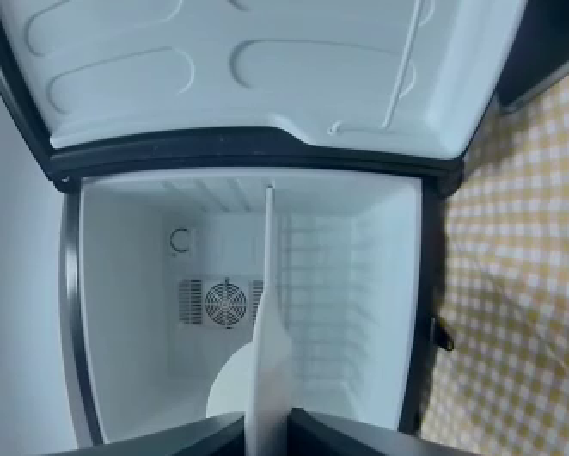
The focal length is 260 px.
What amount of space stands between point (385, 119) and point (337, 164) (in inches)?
3.43

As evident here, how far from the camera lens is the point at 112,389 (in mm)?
288

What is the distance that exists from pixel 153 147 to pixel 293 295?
348 mm

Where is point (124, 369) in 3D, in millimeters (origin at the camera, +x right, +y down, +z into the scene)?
(-252, 210, 324)

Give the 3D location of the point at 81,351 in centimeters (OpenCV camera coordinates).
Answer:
(-26.8, 15.0, 25.9)

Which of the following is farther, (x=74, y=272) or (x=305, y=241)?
(x=305, y=241)

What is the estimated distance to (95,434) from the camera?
244 millimetres

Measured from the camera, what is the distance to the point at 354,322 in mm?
454

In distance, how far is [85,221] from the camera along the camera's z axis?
28.4 cm

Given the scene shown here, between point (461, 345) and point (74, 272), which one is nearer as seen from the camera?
point (461, 345)

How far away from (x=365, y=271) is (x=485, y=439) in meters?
0.30

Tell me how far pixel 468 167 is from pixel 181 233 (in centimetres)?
46.7

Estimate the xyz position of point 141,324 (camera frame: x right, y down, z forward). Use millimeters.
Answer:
(-248, 158, 390)

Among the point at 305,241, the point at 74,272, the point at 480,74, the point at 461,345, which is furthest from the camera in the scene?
the point at 305,241

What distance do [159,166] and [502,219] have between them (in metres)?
0.35

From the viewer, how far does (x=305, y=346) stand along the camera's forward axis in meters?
0.47

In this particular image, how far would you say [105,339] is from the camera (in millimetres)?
296

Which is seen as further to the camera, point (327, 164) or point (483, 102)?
point (327, 164)

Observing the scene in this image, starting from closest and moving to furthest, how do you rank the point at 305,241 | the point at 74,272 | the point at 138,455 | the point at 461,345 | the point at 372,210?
the point at 138,455 → the point at 461,345 → the point at 74,272 → the point at 372,210 → the point at 305,241

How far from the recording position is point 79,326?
0.26 metres

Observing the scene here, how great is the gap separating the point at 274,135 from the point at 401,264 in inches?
8.44

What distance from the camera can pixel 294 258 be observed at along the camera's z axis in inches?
19.03

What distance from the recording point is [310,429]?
0.241ft
